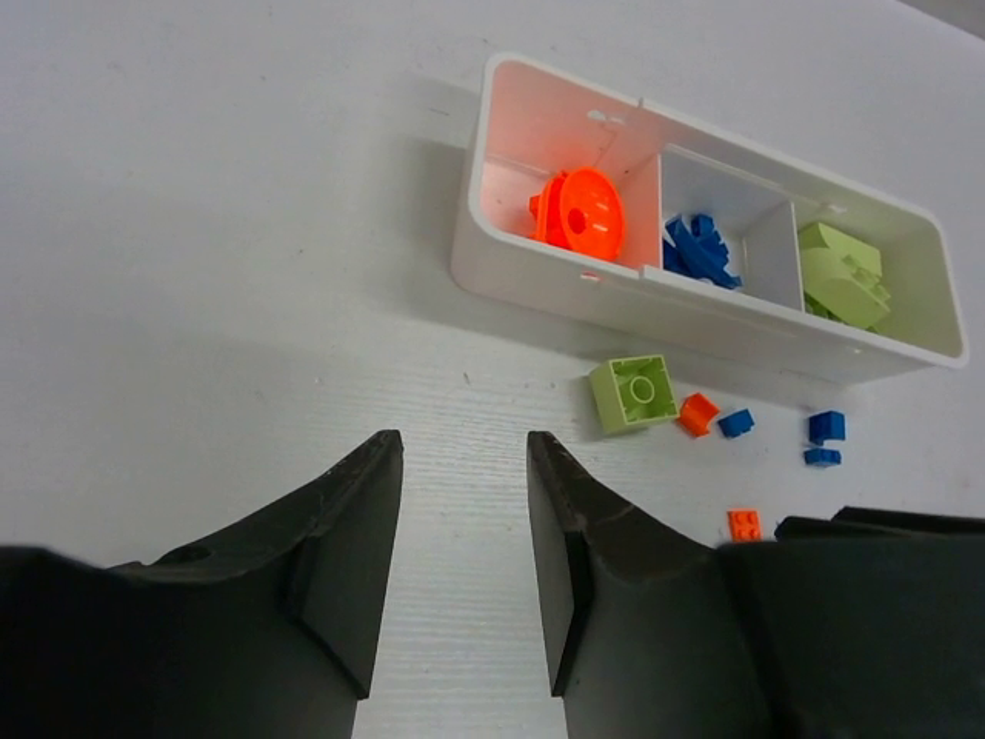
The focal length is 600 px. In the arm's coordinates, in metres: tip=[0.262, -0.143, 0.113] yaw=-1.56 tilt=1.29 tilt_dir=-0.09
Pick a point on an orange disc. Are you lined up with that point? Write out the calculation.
Orange disc: at (577, 211)
Going straight down, the gripper lands at: (391, 512)
Gap right in the picture ~ 0.077 m
Gap up in the picture ~ 0.144 m
Picture right, in the arm's axes = (cos(yaw), sin(yaw)) = (cos(-1.56), sin(-1.56)) = (0.011, -1.000)
Picture up, in the arm's axes = (-sin(yaw), cos(yaw)) = (1.000, 0.011)
Move = gap right * picture right + gap up * picture up = 0.077 * (0.011, -1.000) + 0.144 * (1.000, 0.011) = (0.145, -0.075) m
Goal = tip + move = (0.262, -0.143) + (0.145, -0.075) = (0.407, -0.218) m
Distance to move = sqrt(0.145**2 + (-0.075)**2) = 0.163 m
Lined up (within 0.02 m)? 0.163 >= 0.02, so no
